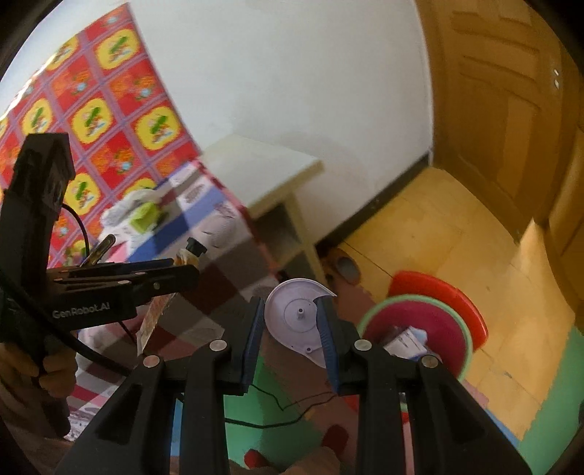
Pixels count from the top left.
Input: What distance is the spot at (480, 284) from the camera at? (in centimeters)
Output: The depth is 77.0 cm.
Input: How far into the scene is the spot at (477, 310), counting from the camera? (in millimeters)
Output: Approximately 342 mm.
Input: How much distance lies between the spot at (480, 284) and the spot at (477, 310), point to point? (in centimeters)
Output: About 65.6 cm.
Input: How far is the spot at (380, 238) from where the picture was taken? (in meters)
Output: The camera is 1.136 m from the spot at (380, 238).
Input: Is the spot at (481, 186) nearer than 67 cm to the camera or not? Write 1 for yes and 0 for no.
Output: 0
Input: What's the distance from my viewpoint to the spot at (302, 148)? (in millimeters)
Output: 775 mm from the camera.
